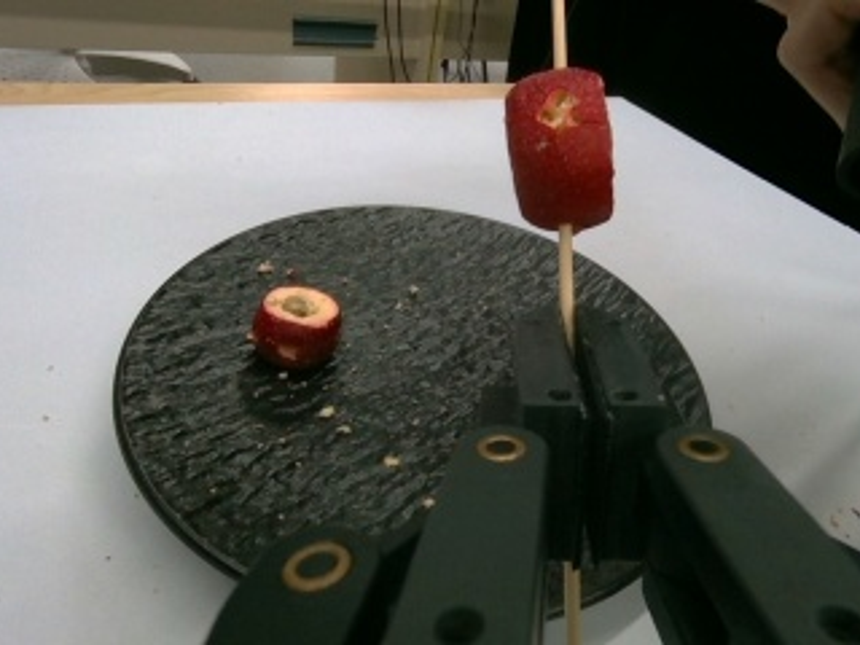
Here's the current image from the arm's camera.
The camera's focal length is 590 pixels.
Compared to the round black plate at column 256, row 444, which way vertically is the red fruit chunk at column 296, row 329 in the image, down or up?
1) down
2) up
2) up
Is the red fruit chunk slimmer than 60 mm?
1) No
2) Yes
2) Yes
